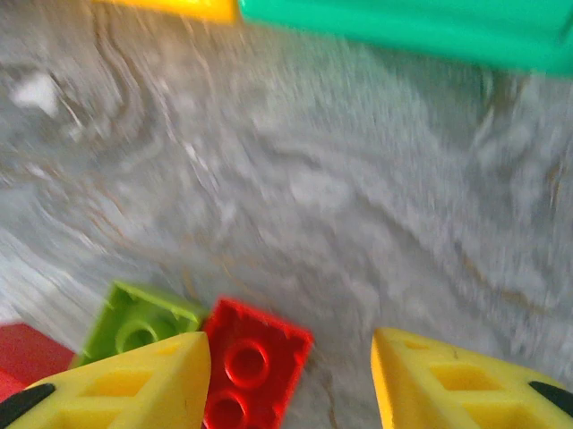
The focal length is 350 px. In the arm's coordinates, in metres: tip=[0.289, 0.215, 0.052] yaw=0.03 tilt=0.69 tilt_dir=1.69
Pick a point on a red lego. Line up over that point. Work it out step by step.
Red lego: pixel (250, 367)
Spot straight below the gripper: (295, 340)
Gap right in the picture ≈ -0.014 m
Gap up in the picture ≈ -0.009 m
Picture right, in the arm's axes = (cos(yaw), sin(yaw)) = (cos(0.03), sin(0.03)) = (1.000, 0.030)
Picture up, in the arm's axes = (-sin(yaw), cos(yaw)) = (-0.030, 1.000)
Move = gap right × picture right + gap up × picture up = -0.014 × (1.000, 0.030) + (-0.009) × (-0.030, 1.000) = (-0.014, -0.009) m
Goal = tip + move = (0.289, 0.215) + (-0.014, -0.009) = (0.275, 0.206) m
Distance to move = √((-0.014)² + (-0.009)²) = 0.017 m
Lined up before moving (within 0.02 m)? 0.017 < 0.02, so yes
